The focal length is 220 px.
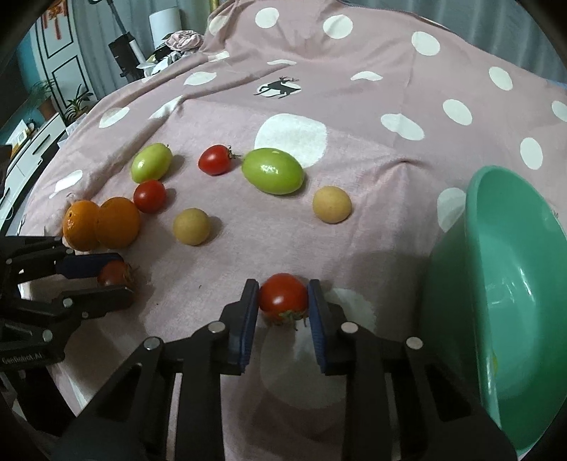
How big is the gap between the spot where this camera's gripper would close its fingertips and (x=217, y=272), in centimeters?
4.9

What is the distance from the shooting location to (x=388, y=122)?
9.77 inches

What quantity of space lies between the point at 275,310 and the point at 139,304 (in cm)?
10.2

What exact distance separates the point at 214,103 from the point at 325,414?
0.959 ft

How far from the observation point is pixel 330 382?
7.9cm

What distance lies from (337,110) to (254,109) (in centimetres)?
12.3

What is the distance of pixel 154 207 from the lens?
0.161 meters

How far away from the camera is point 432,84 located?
292 mm

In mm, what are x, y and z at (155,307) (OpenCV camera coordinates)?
(-90, 52, 125)

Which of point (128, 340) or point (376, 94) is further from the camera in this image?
point (376, 94)

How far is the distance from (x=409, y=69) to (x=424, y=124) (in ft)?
0.609

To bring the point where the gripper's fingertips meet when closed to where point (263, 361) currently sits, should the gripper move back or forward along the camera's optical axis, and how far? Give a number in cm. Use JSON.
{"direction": "back", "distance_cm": 2.2}

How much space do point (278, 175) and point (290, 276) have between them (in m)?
0.077

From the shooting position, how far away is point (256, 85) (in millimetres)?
303

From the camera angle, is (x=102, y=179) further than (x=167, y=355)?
Yes

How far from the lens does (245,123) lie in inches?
7.98

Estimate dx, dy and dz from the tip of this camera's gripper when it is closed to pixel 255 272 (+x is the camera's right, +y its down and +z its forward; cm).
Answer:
(-2.0, -1.0, 1.2)

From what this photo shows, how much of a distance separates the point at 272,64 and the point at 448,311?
20.16 inches

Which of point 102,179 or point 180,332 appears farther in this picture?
point 102,179

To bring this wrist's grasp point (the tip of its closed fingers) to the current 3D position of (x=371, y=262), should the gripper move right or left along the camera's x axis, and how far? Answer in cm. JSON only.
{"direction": "right", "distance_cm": 4.8}

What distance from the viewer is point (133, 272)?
137 mm

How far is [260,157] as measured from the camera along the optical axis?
0.160 m

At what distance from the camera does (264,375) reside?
9.7 cm

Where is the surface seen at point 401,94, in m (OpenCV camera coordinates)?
(0.213, -0.252, 0.297)

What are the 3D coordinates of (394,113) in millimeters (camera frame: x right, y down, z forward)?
(167, -180, 265)

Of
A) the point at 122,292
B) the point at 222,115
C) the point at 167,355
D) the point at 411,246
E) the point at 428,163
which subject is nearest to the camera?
the point at 167,355

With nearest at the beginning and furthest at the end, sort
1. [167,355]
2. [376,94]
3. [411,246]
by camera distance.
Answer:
[167,355] < [411,246] < [376,94]
